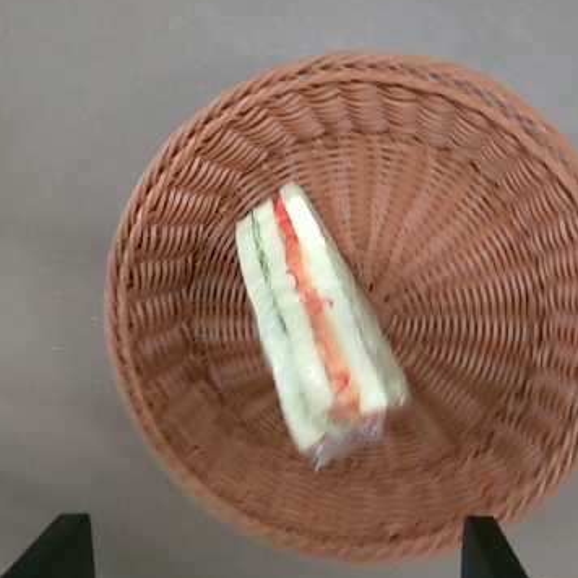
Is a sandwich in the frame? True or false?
True
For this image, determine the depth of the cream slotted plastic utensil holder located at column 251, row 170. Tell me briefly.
I can't find the cream slotted plastic utensil holder in this picture.
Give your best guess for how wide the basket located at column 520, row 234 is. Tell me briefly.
It's about 28.6 cm across.
